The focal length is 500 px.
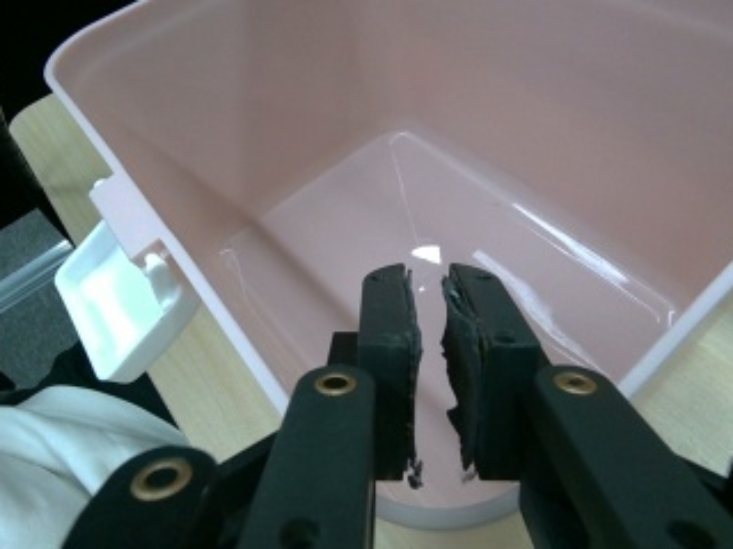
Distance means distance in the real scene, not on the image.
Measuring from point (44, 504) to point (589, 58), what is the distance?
0.294 meters

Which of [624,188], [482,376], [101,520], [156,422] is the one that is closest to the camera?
[101,520]

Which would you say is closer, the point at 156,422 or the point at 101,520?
the point at 101,520

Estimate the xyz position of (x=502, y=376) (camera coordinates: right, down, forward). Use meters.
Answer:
(0.021, 0.016, 0.076)

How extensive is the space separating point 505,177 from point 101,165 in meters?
0.276

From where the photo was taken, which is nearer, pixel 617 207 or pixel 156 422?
pixel 617 207

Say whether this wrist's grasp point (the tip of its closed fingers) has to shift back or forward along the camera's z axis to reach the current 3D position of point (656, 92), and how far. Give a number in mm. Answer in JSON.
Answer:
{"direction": "forward", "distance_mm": 53}

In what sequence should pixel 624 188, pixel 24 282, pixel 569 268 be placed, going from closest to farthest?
pixel 624 188, pixel 569 268, pixel 24 282

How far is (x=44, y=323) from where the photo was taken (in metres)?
1.114

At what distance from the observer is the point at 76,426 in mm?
271

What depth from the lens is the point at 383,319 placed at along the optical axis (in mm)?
85

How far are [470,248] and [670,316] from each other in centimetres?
9.5

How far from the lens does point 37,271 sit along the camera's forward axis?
118.9 cm

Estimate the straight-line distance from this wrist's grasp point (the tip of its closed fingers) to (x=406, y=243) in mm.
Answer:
154

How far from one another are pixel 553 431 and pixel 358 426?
26 millimetres

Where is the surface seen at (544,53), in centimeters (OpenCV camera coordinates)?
(7.1, -8.8, 19.5)

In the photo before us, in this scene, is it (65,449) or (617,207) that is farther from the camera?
(65,449)

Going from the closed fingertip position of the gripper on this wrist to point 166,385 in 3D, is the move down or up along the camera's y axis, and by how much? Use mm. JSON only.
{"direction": "down", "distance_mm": 46}

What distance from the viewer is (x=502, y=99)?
23.3cm

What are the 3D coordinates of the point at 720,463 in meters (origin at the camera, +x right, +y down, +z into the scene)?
(0.131, 0.070, 0.178)

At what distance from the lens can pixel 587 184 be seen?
222 mm

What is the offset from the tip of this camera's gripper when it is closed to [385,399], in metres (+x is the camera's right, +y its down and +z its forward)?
(-0.010, 0.011, -0.033)

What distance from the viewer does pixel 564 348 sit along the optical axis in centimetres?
21.3

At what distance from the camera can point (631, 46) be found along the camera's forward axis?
16.2cm

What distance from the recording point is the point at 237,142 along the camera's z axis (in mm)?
254

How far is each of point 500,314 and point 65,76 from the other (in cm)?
19.0

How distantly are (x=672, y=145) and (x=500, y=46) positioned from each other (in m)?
0.084
